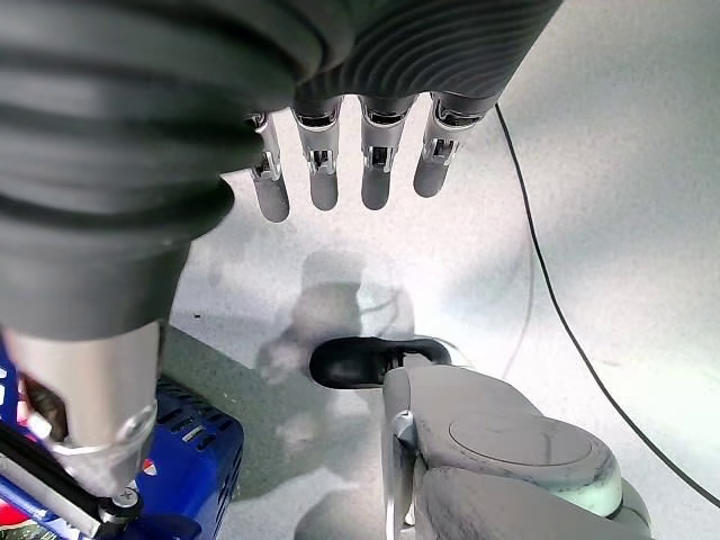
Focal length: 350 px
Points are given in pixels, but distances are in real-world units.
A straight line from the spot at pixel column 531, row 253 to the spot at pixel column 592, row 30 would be 31 centimetres long.
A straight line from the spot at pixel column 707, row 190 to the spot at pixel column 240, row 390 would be 70 centimetres long.
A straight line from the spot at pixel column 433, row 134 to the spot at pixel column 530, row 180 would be 42 centimetres long.
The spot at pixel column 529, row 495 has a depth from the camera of 13 centimetres.
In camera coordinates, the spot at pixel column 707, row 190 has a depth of 49 centimetres.
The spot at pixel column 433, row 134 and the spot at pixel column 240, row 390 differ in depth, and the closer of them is the spot at pixel column 433, row 134.
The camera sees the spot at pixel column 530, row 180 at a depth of 49 centimetres.
